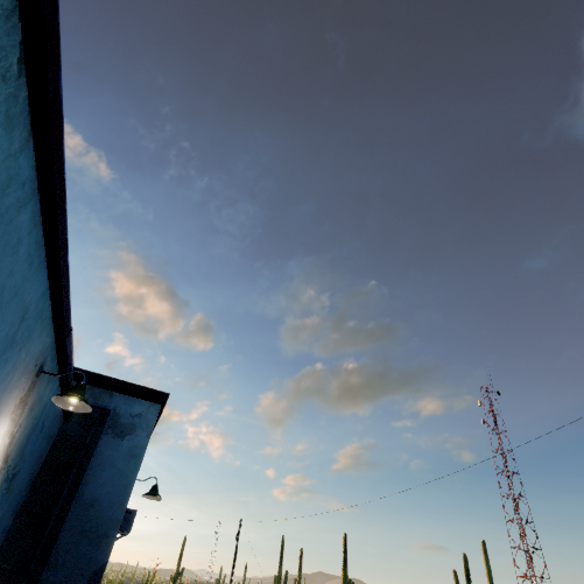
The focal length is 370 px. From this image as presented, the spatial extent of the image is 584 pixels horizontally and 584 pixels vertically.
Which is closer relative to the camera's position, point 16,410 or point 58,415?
point 16,410

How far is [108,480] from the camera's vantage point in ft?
21.5

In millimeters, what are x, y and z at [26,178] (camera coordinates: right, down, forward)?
(-1922, -796, 2764)

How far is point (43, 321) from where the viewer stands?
4.06 meters

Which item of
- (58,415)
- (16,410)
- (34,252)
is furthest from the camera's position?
(58,415)

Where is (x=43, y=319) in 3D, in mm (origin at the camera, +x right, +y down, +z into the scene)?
(-2713, 330, 4042)

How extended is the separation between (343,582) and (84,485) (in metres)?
41.4

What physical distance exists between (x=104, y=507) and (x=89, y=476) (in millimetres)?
625

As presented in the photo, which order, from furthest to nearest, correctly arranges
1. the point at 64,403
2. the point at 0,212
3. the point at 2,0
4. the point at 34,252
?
the point at 64,403 → the point at 34,252 → the point at 0,212 → the point at 2,0

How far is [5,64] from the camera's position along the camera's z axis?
217 cm

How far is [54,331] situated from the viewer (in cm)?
452

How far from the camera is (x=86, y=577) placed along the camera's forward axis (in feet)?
18.4

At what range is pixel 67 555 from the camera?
18.6 ft

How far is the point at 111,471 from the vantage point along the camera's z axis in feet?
21.8

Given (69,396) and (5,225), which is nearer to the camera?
(5,225)

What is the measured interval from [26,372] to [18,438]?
1189 mm

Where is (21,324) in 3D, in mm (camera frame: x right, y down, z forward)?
(-2568, 330, 3507)

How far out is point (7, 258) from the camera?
286cm

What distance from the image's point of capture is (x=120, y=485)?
6.57 meters

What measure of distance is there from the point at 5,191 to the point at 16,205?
22 centimetres

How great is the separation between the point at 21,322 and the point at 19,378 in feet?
2.74

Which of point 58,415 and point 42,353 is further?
point 58,415

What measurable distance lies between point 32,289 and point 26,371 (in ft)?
3.81
